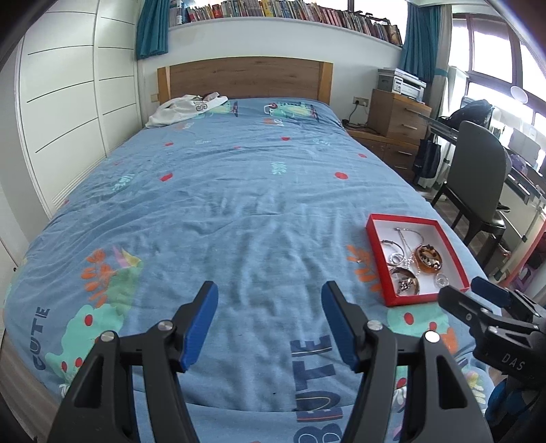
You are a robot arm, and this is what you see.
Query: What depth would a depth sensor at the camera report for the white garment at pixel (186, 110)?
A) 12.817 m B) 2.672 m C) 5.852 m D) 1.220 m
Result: D
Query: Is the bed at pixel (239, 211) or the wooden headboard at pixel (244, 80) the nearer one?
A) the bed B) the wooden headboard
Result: A
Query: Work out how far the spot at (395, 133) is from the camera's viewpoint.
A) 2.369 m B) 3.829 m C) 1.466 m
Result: C
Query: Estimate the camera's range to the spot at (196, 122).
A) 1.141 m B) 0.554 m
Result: A
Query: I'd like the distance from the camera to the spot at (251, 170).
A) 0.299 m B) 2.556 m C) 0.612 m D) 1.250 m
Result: C
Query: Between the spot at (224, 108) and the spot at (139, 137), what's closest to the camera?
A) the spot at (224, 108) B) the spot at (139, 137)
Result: B
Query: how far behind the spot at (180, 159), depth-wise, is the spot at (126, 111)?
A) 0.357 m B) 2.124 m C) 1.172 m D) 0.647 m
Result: D
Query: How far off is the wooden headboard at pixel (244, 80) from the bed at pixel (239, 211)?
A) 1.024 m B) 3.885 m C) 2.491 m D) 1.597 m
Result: D
